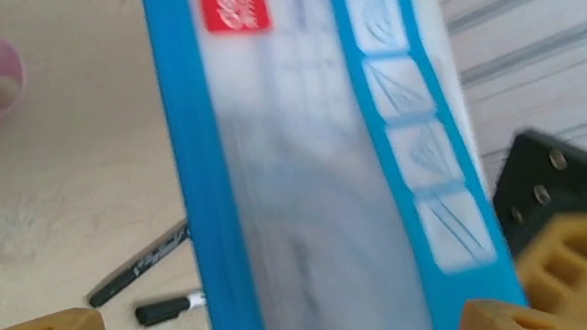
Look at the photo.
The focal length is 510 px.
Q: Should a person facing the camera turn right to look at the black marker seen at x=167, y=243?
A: Yes
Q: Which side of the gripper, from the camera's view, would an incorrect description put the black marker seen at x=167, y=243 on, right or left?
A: Right
